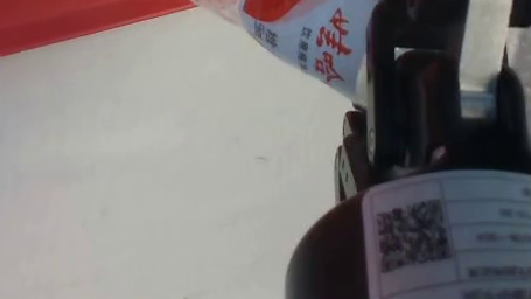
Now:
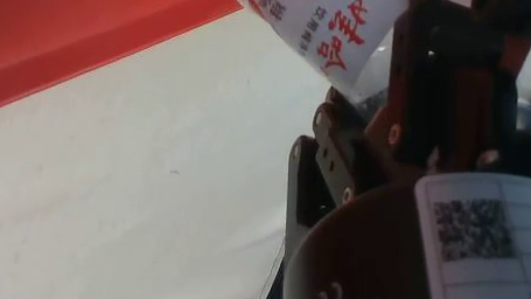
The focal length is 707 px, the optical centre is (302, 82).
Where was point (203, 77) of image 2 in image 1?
[268, 74]
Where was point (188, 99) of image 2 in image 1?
[256, 95]
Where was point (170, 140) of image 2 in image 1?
[247, 136]
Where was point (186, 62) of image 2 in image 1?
[242, 55]
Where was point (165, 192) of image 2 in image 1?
[256, 192]
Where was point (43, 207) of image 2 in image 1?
[120, 179]
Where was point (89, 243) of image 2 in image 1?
[180, 229]
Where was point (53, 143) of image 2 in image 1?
[114, 115]
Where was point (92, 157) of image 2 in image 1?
[161, 137]
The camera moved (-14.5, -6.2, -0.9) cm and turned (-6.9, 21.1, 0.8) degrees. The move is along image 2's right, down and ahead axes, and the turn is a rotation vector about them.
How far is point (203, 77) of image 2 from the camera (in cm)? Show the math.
Match in image 1: (268, 74)
Lens distortion: small
Without the rotation = (268, 74) rotated by (6.9, -21.1, -0.8) degrees = (-13, -15)
Shift in x = -13 - 203 = -216 px
Pixels from centre = -13 - 302 = -315 px
Depth = (focal length · move right - pixels from centre · move ahead) / shift = (707 · (-14.5) - (-315) · (-0.9)) / (-216) = (-10251.5 - 283.5) / (-216) = -10535 / (-216) = 48.8 cm
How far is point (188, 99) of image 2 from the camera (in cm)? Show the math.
Match in image 1: (256, 95)
Lens distortion: small
Without the rotation = (256, 95) rotated by (6.9, -21.1, -0.8) degrees = (-27, 8)
Shift in x = -27 - 188 = -215 px
Pixels from centre = -27 - 302 = -329 px
Depth = (focal length · move right - pixels from centre · move ahead) / shift = (707 · (-14.5) - (-329) · (-0.9)) / (-215) = (-10251.5 - 296.1) / (-215) = -10547.6 / (-215) = 49.1 cm
